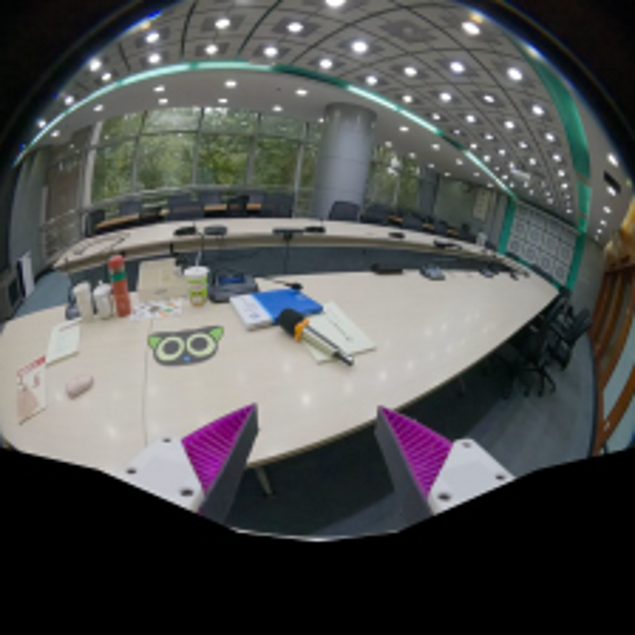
Query: Estimate how far from the lens the surface at (126, 191) is. (Unit: meters)
Result: 3.44 meters from the camera.
Query: Work out whether the black-and-white ringed mat at (185, 344) or the cream-white table at (426, 327) is the more distant one.
Result: The cream-white table.
Query: What's the camera's distance to the surface at (284, 114)? (Unit: meters)
Result: Looks like 4.13 meters.
Query: What's the z-distance of the surface at (202, 123) from the camera? (Unit: meters)
Result: Maybe 3.59 meters.
Query: Distance of the cream-white table at (426, 327) relative to the black-and-white ringed mat at (185, 344)? (Unit: meters)
Result: 0.89 meters
Query: Under 1 meter from the camera, the surface at (358, 276)? (Y/N)
Result: N
Query: Going by depth from the camera, is the surface at (429, 216) the nearer one relative to the surface at (123, 415)? (Y/N)
Result: N
Query: Depth estimate for the surface at (256, 307), please. (Unit: meters)
Result: The camera is 0.84 meters from the surface at (256, 307).
